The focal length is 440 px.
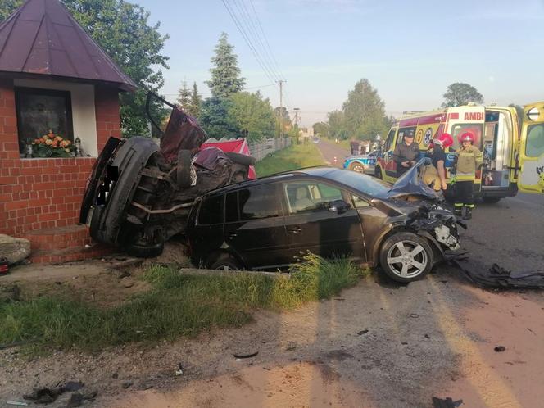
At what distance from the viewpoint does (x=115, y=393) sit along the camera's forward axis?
10.6ft

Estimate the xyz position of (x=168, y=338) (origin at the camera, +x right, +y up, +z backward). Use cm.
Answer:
(-94, -123, -401)

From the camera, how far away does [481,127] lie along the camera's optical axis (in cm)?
1078

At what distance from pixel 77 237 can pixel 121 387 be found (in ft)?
14.1

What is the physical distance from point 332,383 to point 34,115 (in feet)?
21.5

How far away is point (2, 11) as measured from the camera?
16.8 metres

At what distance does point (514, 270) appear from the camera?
5.88 m

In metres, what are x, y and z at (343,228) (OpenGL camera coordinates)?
(0.91, -0.32, -5.56)

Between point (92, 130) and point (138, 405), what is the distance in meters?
5.88

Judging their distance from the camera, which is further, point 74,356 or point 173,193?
point 173,193

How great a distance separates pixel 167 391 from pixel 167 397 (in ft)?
0.30

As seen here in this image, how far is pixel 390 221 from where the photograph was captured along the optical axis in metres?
5.45

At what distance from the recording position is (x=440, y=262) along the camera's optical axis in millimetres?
5547

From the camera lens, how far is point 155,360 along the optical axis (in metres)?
3.70

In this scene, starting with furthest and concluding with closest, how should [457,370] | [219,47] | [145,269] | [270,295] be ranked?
[219,47]
[145,269]
[270,295]
[457,370]

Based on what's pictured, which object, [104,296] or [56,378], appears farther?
[104,296]

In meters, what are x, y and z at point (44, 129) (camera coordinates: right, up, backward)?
(-3.82, 1.26, -7.39)

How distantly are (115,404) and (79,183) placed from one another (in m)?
5.23

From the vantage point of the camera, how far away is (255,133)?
32.3 meters

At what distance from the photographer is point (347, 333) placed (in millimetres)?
4121

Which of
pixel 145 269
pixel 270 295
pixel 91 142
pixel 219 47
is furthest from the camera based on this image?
pixel 219 47

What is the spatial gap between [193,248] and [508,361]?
13.6 feet

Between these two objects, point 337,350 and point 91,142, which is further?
point 91,142
